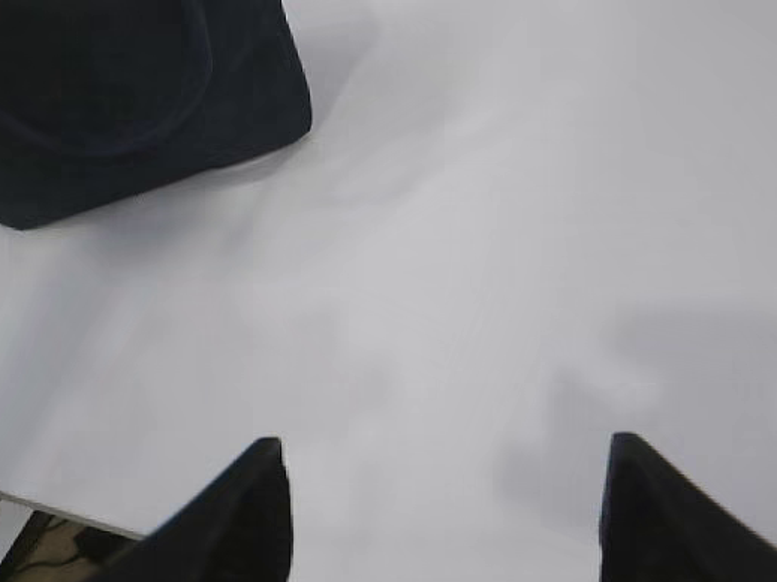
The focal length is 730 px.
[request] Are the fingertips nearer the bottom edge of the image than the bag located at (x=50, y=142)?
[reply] yes
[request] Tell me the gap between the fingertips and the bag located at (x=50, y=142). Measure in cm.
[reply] 41.0cm
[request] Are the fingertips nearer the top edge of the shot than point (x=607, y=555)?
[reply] yes
